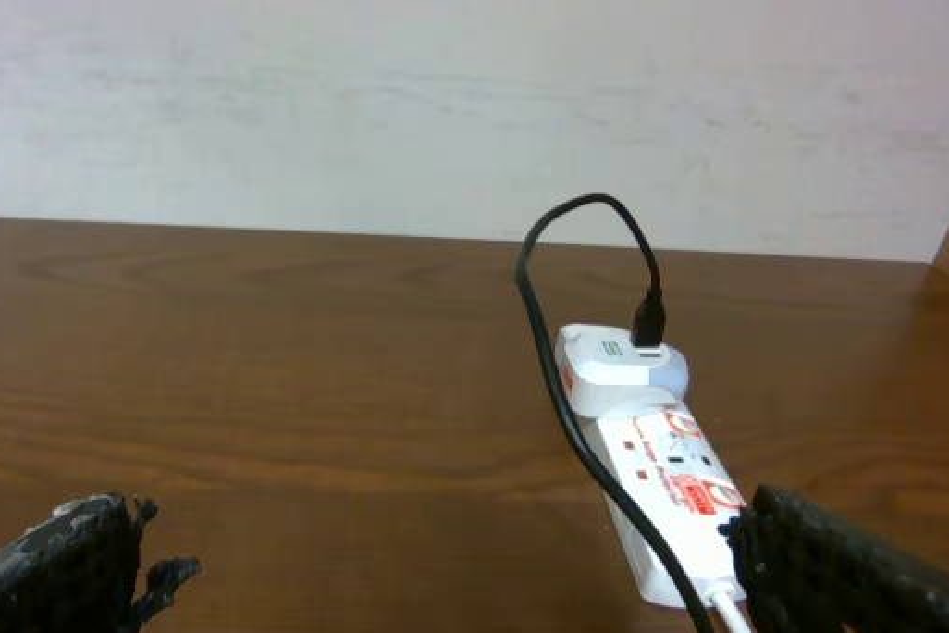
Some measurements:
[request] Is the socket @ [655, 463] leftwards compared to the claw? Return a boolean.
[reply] False
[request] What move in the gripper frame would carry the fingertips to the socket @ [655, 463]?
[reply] 11.8cm to the right, 12.1cm down and 18.4cm forward
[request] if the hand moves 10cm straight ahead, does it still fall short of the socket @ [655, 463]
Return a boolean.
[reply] True
